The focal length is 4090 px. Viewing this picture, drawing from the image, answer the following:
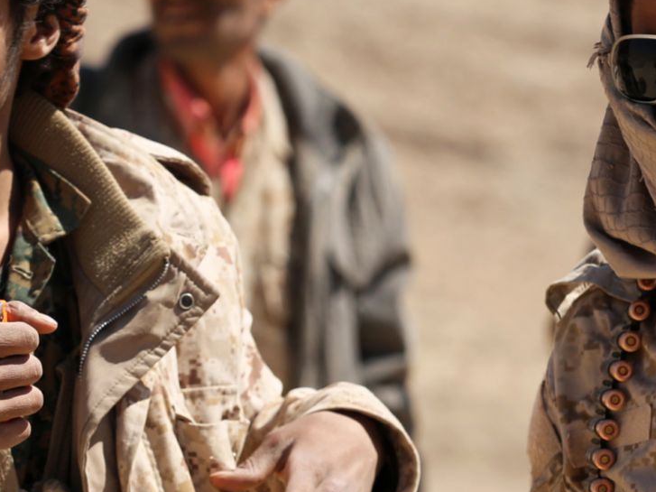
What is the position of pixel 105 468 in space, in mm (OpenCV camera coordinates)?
(-395, 393, 7257)

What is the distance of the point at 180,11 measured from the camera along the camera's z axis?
15.6 metres

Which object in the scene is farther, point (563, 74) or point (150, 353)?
point (563, 74)

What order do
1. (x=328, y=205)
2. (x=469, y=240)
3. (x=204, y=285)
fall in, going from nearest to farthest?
(x=204, y=285), (x=328, y=205), (x=469, y=240)

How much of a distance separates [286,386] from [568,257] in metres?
26.0

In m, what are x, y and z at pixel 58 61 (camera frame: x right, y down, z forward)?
(-0.53, -0.36, 8.06)

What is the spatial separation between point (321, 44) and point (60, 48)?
125 feet

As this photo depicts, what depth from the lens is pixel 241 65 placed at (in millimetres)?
15434

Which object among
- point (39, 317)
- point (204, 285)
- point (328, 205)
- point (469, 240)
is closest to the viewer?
point (39, 317)

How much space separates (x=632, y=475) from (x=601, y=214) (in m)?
0.45

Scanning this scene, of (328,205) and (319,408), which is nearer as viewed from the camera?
(319,408)

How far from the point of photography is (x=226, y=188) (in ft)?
48.7

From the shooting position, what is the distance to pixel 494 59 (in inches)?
1875

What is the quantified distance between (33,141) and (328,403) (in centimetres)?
89

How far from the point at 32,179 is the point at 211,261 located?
0.42 m

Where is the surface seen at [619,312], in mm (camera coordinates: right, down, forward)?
(512, 117, 7186)

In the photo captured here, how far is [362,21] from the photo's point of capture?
4754cm

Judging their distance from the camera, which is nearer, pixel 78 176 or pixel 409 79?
pixel 78 176

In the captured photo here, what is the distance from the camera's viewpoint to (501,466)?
30494 mm

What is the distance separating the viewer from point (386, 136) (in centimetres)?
4346

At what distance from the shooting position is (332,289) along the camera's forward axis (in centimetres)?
1459

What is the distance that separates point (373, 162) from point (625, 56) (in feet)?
28.3

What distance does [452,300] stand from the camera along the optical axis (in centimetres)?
3759
